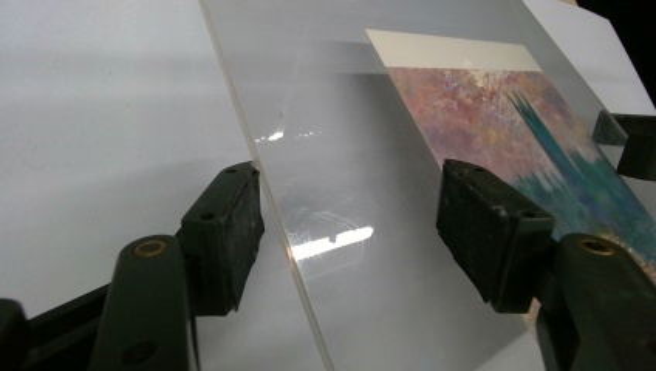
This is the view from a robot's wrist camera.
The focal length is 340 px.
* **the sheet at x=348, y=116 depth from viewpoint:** 0.161 m
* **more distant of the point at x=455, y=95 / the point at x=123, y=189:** the point at x=455, y=95
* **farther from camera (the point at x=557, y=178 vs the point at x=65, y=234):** the point at x=557, y=178
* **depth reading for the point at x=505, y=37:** 0.260 m
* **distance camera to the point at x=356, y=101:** 0.167 m
